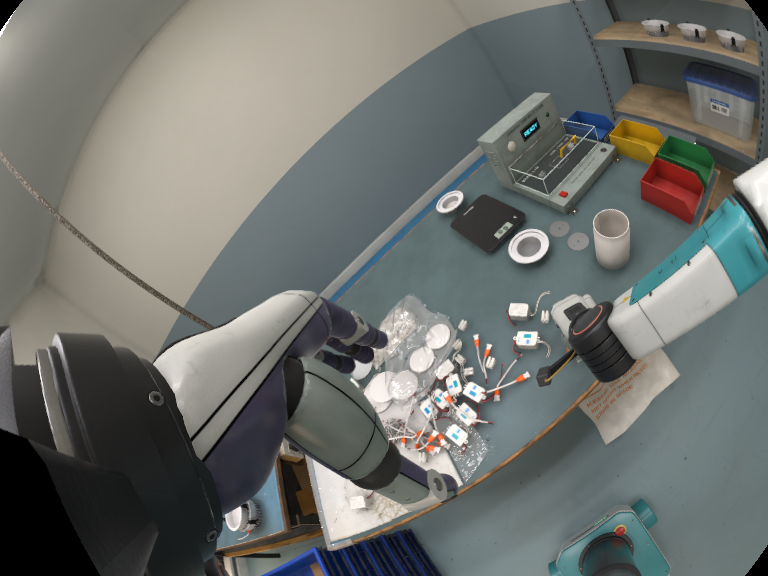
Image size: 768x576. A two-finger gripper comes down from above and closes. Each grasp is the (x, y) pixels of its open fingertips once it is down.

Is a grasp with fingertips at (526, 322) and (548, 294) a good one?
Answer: No

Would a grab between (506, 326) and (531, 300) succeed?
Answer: Yes

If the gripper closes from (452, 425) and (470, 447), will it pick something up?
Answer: Yes

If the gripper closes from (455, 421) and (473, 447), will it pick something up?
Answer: Yes

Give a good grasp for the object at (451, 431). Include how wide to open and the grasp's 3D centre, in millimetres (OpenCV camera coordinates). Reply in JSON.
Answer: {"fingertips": [[447, 426], [475, 444]], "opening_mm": 79, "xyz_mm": [163, 311, 515]}

